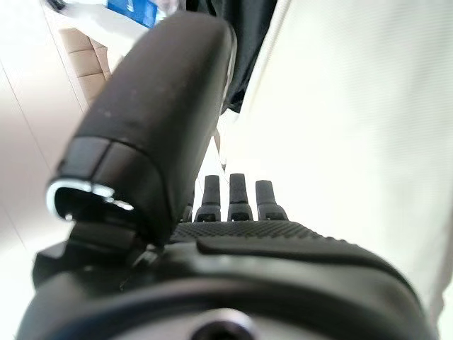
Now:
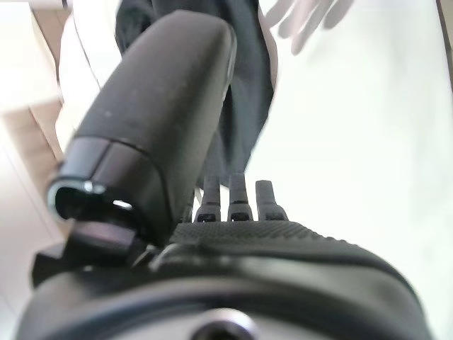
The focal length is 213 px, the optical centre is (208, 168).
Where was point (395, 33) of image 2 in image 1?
out of view
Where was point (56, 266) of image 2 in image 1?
on the gripper
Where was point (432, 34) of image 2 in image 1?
out of view
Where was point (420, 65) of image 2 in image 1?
out of view
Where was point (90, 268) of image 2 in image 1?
on the gripper
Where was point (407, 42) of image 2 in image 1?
out of view
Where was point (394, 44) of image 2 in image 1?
out of view
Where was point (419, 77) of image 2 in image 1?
out of view
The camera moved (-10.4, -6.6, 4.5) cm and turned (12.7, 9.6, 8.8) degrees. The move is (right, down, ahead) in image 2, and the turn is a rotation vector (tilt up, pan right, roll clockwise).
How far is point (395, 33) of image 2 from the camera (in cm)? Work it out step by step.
Same point in image 1: out of view, so can't triangulate
Depth by eye ~ 27.8 cm
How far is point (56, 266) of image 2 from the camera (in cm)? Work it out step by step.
Same point in image 1: it moves with the camera, so can't triangulate
Depth by eye ~ 5.5 cm
